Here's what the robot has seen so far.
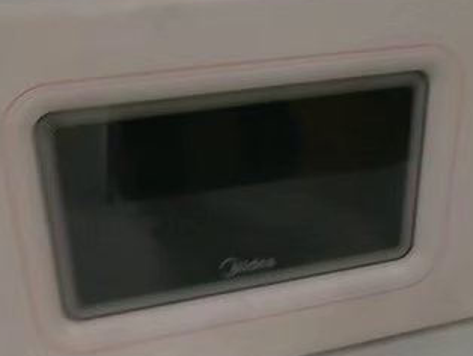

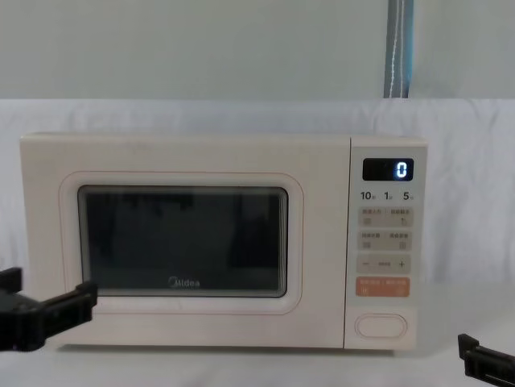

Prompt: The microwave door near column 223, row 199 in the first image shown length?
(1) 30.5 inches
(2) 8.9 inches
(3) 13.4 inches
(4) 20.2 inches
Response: 2

